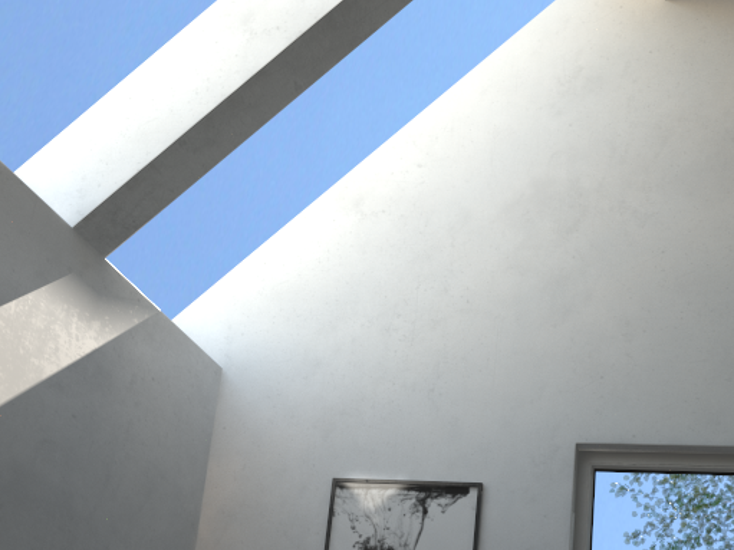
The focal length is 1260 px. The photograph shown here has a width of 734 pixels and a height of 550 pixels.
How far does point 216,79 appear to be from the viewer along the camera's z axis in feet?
11.0

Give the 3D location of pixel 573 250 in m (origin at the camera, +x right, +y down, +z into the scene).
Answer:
(0.64, -0.07, 3.96)

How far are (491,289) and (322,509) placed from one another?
0.87 meters

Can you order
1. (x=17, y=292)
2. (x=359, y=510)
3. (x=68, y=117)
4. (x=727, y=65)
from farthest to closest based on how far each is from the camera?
1. (x=68, y=117)
2. (x=727, y=65)
3. (x=359, y=510)
4. (x=17, y=292)

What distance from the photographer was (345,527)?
12.3 ft

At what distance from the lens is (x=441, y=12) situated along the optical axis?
1211 centimetres

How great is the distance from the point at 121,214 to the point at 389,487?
115 cm

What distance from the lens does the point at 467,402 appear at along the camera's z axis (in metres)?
3.83

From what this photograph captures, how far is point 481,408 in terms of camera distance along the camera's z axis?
3813 mm

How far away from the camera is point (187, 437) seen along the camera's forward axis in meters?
3.87

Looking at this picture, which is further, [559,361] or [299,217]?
[299,217]

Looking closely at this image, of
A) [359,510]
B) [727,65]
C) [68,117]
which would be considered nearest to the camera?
[359,510]

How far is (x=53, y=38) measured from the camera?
11.4 m

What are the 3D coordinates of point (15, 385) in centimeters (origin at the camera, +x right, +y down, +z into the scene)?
(-85, 26, 298)

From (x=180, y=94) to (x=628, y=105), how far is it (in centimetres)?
153

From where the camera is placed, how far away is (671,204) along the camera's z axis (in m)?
3.93

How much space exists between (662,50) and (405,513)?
1.71m

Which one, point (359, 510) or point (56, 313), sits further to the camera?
point (359, 510)

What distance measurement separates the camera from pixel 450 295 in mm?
4011

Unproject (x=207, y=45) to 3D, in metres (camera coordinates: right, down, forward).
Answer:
(-0.41, -0.60, 3.40)

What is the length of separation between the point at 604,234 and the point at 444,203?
0.53 m

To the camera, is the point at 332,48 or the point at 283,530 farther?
the point at 283,530

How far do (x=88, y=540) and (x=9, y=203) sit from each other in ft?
3.01
